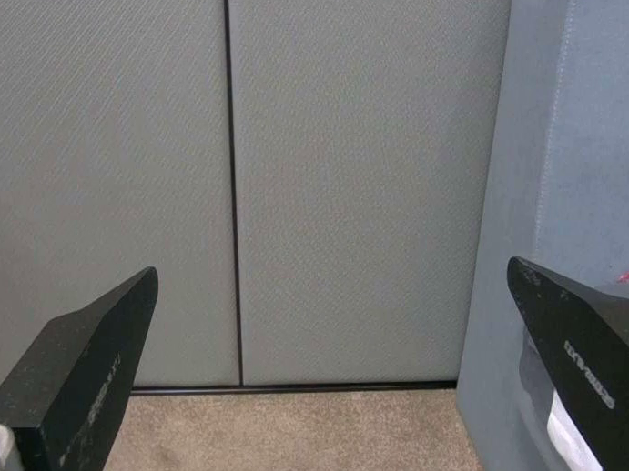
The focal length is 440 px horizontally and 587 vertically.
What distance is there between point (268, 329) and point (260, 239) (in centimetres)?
12.7

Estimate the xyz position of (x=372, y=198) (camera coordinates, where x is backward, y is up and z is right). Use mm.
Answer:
(-718, 43, 93)

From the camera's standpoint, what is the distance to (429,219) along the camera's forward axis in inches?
28.81

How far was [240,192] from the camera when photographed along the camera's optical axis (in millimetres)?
698

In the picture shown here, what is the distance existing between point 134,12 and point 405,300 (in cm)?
53.7

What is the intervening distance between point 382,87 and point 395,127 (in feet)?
0.163

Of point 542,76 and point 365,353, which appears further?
point 365,353

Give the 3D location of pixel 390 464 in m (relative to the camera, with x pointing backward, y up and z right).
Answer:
(-0.711, -0.280, 0.123)

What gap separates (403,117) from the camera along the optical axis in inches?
26.43

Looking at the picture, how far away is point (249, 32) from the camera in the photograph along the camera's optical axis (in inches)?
24.86

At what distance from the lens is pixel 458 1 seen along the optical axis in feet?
2.105

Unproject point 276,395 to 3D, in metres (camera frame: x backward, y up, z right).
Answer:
(-0.820, -0.225, -0.072)

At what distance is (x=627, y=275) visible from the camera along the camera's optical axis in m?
0.589

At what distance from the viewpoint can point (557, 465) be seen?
458 millimetres

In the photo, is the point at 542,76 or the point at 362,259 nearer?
the point at 542,76

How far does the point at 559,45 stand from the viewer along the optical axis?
530 mm

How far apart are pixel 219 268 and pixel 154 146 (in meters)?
0.179

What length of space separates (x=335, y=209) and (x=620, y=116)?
0.379m

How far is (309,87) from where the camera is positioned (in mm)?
657

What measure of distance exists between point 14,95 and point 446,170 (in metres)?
0.655
